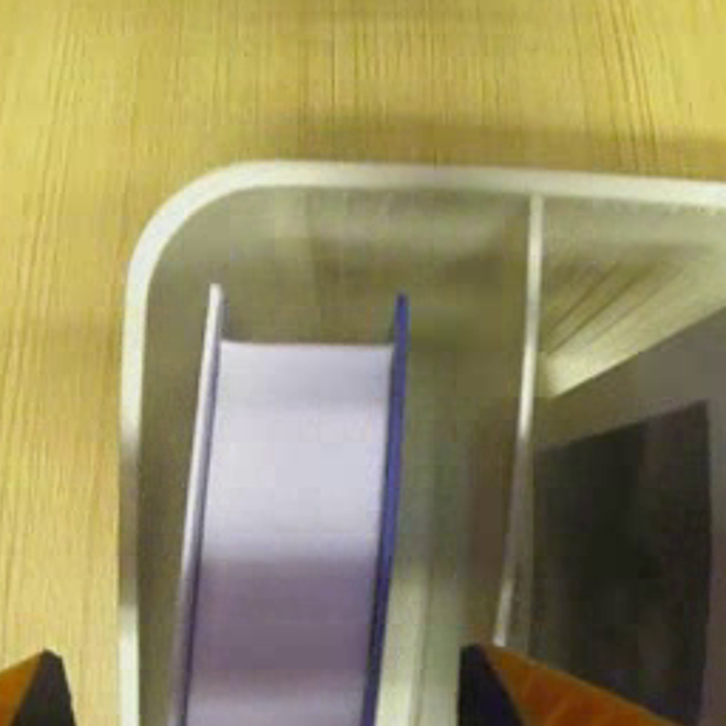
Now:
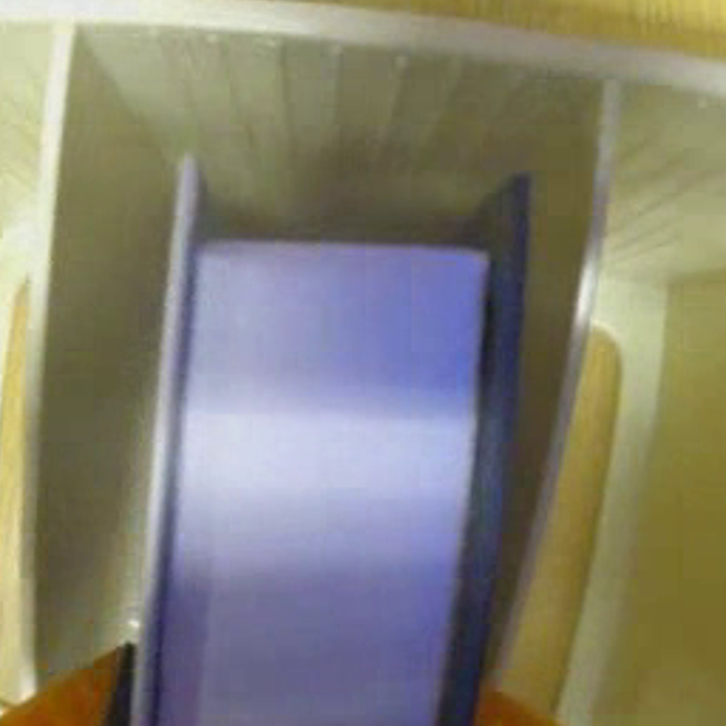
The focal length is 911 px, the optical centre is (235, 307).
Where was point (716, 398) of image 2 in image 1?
out of view
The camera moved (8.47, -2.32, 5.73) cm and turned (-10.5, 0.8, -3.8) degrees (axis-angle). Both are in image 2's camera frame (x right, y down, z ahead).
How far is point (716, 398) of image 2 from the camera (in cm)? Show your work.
Match in image 1: out of view, so can't triangulate
Depth by eye: about 23.9 cm
